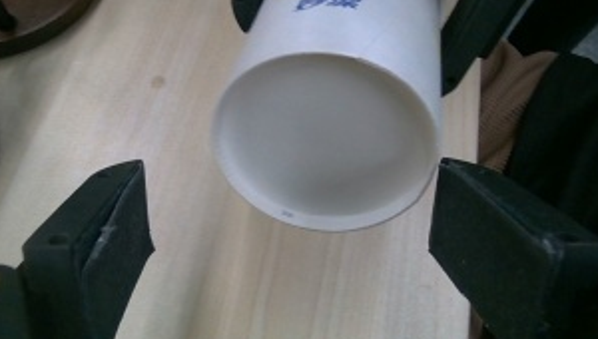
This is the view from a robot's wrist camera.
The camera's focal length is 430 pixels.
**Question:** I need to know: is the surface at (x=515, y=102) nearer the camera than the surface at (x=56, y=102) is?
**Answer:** nope

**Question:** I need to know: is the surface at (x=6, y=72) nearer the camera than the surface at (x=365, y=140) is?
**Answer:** nope

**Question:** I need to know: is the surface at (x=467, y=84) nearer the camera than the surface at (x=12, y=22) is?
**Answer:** nope

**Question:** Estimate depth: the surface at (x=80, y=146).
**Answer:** 16.5 cm

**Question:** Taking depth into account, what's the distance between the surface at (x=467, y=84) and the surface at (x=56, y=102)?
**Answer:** 19.3 cm

